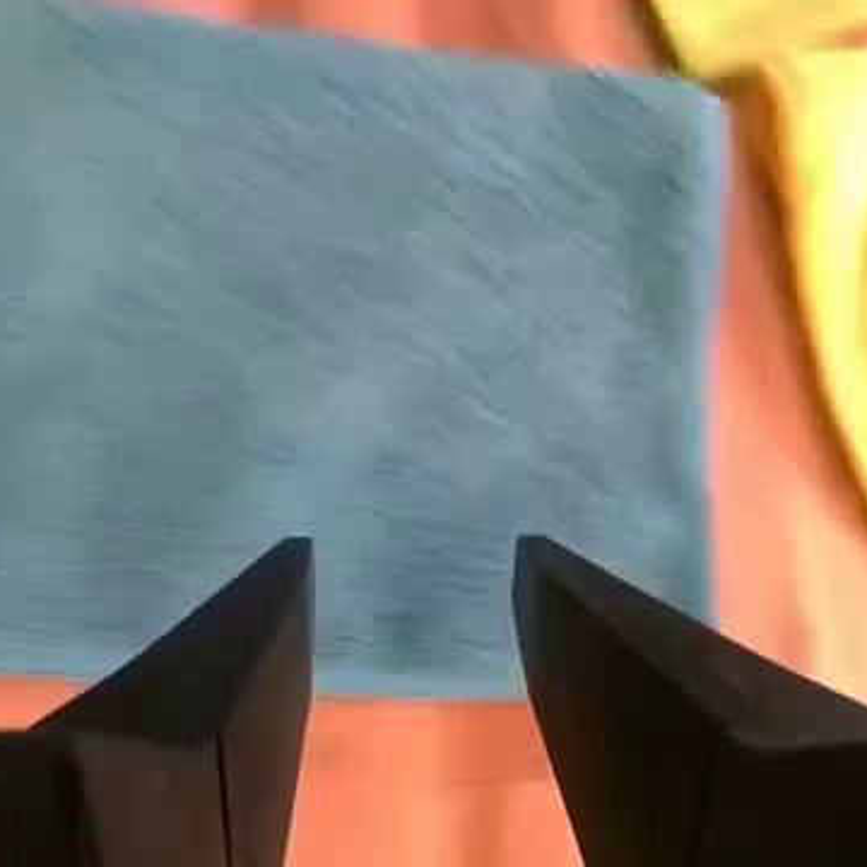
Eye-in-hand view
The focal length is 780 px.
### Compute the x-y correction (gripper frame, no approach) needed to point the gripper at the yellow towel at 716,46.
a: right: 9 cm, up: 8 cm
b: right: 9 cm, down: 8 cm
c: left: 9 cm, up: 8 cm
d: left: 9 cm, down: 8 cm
a

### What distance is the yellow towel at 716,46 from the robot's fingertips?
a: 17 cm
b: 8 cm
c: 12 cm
a

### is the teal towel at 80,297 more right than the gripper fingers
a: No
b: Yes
a

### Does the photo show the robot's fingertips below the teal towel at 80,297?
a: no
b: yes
b

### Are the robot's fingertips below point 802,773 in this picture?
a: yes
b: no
b

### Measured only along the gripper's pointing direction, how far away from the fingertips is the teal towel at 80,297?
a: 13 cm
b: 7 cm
b

